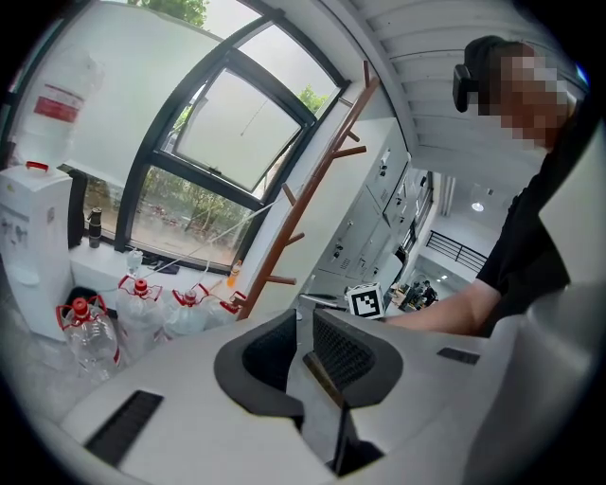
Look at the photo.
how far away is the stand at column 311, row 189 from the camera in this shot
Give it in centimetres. Approx. 39.0cm.
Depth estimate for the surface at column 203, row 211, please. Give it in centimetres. Approx. 104.4cm.
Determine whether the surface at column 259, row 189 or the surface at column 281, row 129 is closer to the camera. The surface at column 281, row 129.
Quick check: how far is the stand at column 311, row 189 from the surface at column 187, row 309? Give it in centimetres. Approx. 90.7cm.
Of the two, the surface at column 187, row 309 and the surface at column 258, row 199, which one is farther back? The surface at column 258, row 199.
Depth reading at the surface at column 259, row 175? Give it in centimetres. Approx. 133.9cm.
